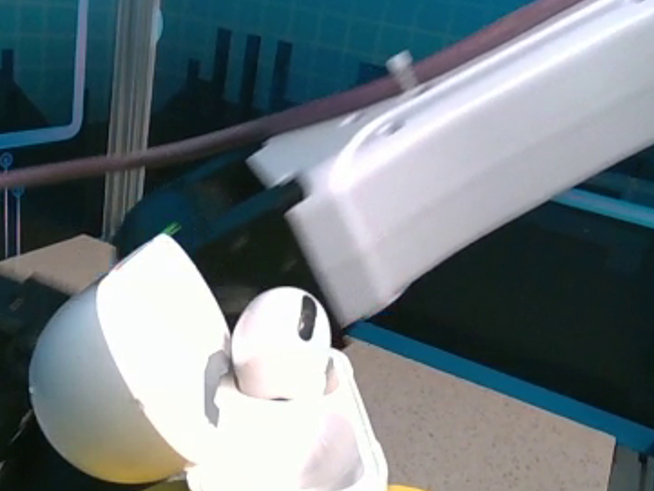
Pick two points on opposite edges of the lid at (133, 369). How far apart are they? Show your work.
True size ~ 2.1 cm
Edge pixels: (79, 293), (200, 463)
Size in the image = sqrt((200 - 79)**2 + (463 - 293)**2) = 209 px
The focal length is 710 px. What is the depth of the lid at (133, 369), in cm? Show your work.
Distance = focal length * true size / size in the image = 710 * 2.1 / 209 = 7.1 cm
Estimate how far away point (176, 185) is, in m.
0.254
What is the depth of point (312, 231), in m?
0.212
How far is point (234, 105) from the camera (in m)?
0.889
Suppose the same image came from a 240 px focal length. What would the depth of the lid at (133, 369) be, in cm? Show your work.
Distance = focal length * true size / size in the image = 240 * 2.1 / 209 = 2.4 cm
